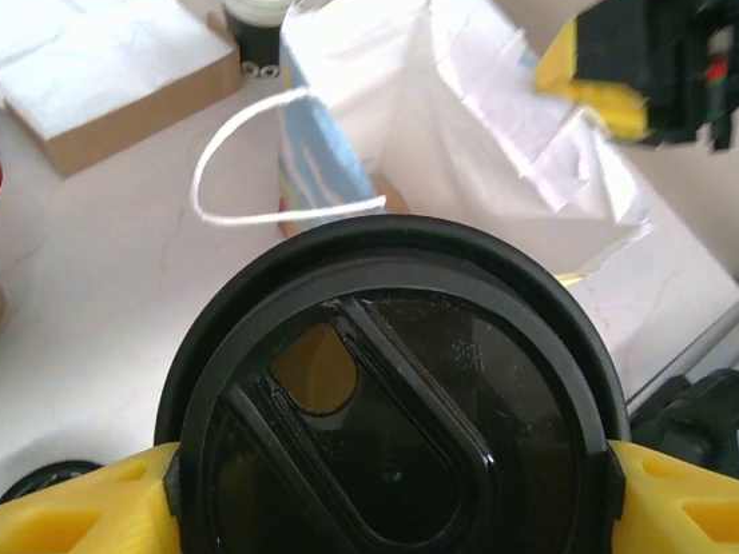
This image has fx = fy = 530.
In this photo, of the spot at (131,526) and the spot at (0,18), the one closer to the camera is the spot at (131,526).
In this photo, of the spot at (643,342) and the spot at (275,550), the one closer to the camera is the spot at (275,550).
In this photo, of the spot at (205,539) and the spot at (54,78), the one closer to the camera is the spot at (205,539).
